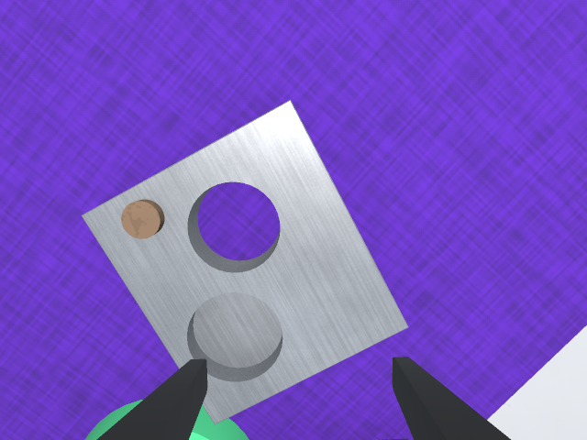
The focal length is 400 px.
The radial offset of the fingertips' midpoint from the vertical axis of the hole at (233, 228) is 4.7cm.
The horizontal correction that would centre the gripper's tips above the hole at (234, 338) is 3.7cm.
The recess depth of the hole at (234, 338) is 1.4cm.
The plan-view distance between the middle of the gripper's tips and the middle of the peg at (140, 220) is 8.2cm.
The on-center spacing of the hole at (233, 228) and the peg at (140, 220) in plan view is 4.2cm.
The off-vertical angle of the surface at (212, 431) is 0 degrees.
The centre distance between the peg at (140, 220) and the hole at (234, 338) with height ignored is 7.4cm.
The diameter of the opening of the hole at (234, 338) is 4.8cm.
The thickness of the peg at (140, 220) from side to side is 1.8cm.
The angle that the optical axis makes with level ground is 80 degrees.
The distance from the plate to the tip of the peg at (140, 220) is 0.7cm.
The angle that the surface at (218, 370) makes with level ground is 90 degrees.
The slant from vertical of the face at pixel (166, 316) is 90 degrees.
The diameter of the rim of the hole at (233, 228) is 4.5cm.
